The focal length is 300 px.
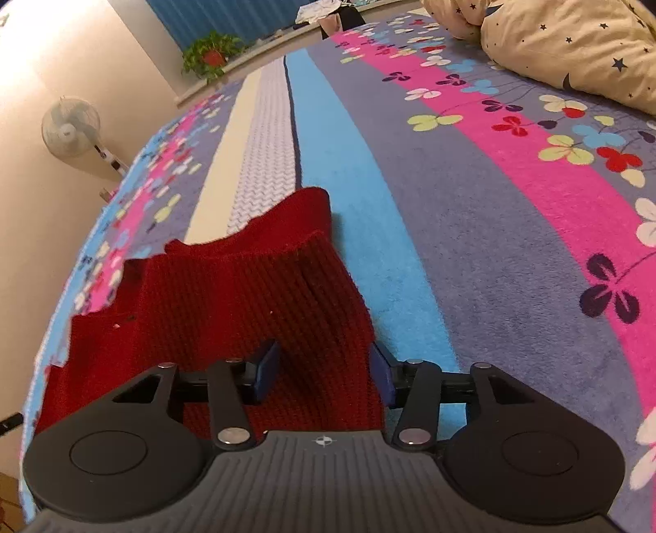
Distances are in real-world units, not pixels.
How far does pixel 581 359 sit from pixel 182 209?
610mm

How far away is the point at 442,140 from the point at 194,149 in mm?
676

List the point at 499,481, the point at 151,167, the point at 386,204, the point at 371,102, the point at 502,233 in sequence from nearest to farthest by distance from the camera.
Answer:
1. the point at 499,481
2. the point at 502,233
3. the point at 386,204
4. the point at 371,102
5. the point at 151,167

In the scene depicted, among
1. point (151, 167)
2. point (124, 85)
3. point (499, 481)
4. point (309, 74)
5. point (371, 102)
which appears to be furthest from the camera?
point (124, 85)

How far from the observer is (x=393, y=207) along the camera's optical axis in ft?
0.976

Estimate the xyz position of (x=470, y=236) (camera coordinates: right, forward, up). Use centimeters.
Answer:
(12.5, 24.1, 3.2)

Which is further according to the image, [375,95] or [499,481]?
[375,95]

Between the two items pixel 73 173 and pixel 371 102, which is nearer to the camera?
pixel 371 102

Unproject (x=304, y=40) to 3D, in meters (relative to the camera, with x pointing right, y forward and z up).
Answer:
(-0.118, 1.465, 1.411)

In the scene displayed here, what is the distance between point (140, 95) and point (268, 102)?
4.956 ft

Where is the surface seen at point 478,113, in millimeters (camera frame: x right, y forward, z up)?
(221, 354, 229)

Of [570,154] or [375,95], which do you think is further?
[375,95]

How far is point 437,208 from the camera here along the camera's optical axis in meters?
0.274

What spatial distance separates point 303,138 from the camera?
1.599ft

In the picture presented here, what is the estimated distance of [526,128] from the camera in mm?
297

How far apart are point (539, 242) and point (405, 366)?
0.198 metres

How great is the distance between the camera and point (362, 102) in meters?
0.500

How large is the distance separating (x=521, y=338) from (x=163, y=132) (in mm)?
1563

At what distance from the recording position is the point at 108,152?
158.4 centimetres

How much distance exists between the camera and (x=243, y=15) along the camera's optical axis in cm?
169.4

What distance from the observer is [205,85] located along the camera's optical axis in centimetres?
158.2

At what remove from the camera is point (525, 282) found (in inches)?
7.70

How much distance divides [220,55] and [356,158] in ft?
6.380
